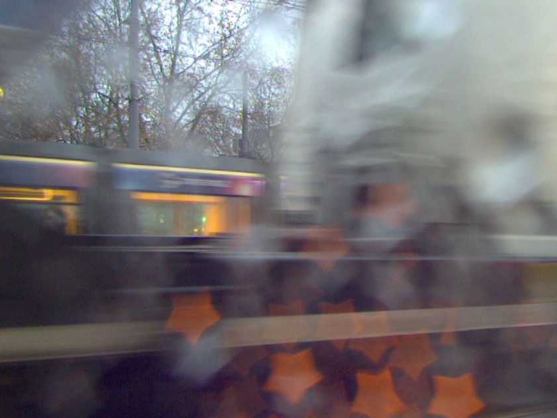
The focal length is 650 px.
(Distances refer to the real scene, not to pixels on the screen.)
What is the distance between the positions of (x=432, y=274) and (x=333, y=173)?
52 centimetres

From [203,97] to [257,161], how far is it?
30.8 inches

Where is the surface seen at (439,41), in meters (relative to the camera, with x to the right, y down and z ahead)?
(0.51, -0.50, 2.00)

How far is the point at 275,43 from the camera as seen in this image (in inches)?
122

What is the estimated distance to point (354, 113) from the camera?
2441 mm

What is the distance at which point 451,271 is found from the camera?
2.06 m

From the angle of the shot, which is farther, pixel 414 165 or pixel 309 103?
pixel 309 103

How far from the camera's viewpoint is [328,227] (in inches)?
91.7

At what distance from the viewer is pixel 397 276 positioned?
1.99 meters

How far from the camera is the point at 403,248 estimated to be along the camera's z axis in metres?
2.09

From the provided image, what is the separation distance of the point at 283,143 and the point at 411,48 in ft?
2.82

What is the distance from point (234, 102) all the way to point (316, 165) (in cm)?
105

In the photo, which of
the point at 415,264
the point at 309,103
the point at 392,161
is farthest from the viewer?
the point at 309,103

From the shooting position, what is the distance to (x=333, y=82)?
2.53 m

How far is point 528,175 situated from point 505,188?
17 centimetres

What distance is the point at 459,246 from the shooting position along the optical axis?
1.82 m

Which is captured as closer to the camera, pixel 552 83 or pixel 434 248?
pixel 552 83

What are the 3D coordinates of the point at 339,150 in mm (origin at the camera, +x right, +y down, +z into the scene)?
(238, -209, 2416)

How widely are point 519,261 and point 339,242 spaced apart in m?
0.82

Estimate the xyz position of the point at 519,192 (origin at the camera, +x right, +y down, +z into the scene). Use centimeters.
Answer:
(61, -4, 157)

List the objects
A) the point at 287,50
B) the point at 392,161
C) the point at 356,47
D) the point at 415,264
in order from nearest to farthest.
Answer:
the point at 415,264 < the point at 392,161 < the point at 356,47 < the point at 287,50

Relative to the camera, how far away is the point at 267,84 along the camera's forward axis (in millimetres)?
3198

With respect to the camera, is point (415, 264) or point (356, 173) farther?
point (356, 173)
